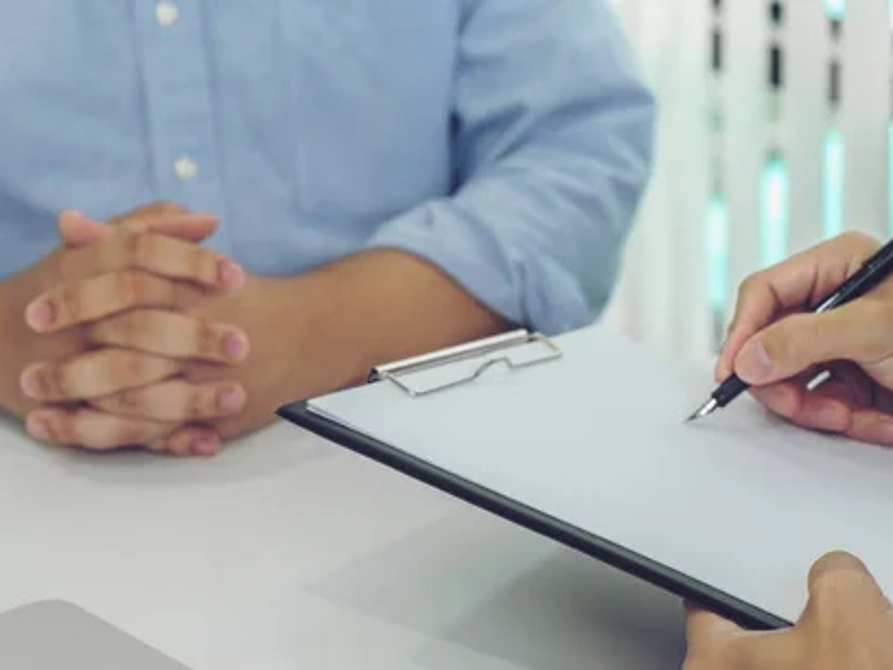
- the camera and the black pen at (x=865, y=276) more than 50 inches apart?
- No.
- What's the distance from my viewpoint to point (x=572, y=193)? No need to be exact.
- 50 inches.
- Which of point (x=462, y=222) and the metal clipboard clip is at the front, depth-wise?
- The metal clipboard clip.
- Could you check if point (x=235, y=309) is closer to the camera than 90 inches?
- Yes.
